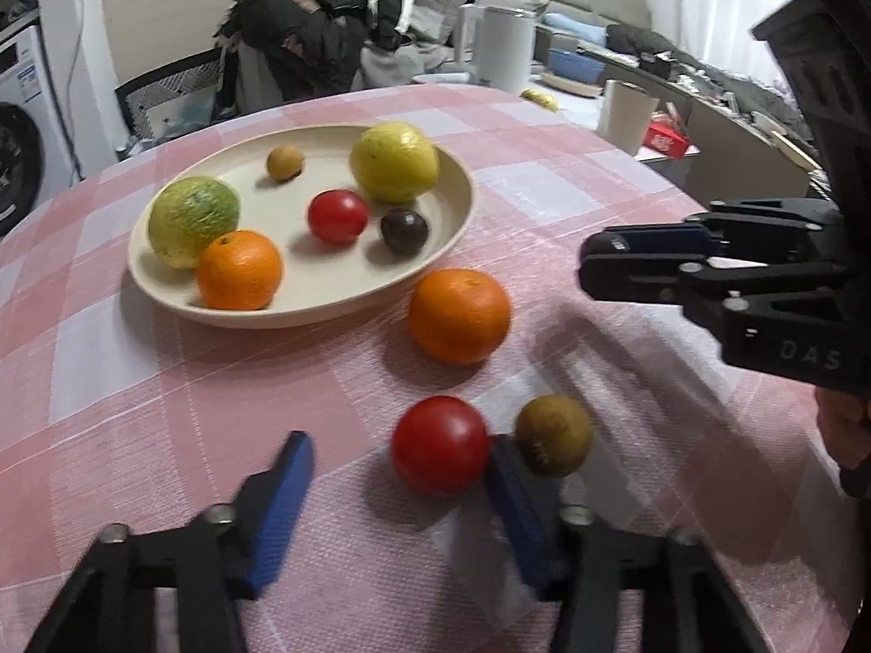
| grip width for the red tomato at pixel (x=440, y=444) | 2.9 cm |
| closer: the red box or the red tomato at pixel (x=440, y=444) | the red tomato |
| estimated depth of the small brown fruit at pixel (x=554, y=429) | 10.8 cm |
